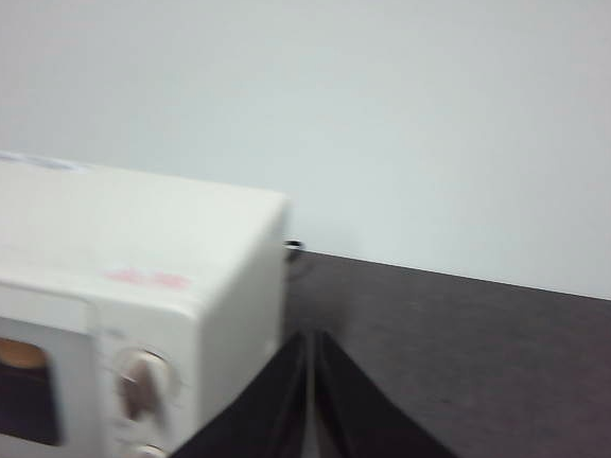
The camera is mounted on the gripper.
| 3D distance between the spot at pixel (512, 219) and the spot at pixel (591, 234) | 109 mm |
| viewer distance to the spot at pixel (413, 42) | 633 mm |
| spatial distance the spot at pixel (135, 420) to the spot at pixel (386, 123) | 526 mm |
